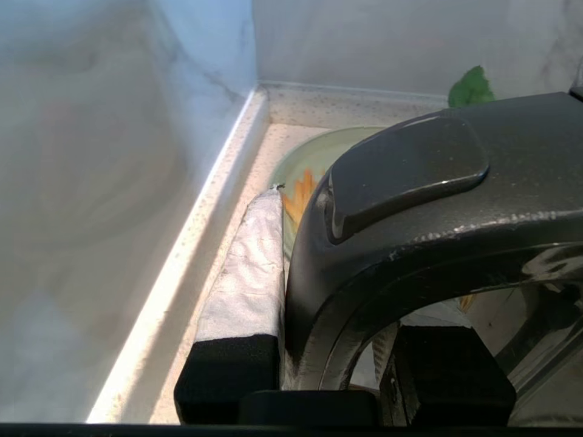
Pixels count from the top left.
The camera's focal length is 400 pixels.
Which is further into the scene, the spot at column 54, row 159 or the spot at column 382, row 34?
spot at column 382, row 34
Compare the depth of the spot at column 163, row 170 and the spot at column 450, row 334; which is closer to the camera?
spot at column 450, row 334
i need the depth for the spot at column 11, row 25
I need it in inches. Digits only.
5.7
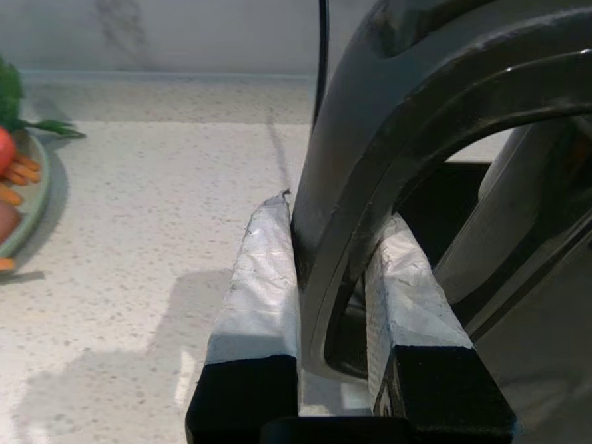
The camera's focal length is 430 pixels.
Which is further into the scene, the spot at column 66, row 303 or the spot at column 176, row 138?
spot at column 176, row 138
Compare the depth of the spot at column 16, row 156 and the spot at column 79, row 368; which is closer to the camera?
spot at column 79, row 368
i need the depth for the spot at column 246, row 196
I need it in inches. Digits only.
14.8
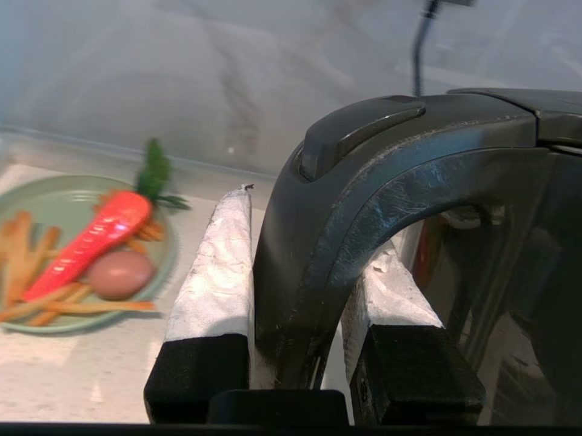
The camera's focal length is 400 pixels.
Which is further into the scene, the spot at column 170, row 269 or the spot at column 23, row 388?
spot at column 170, row 269
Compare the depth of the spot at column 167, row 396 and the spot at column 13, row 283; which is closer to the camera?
spot at column 167, row 396
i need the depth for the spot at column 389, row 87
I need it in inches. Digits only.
16.7
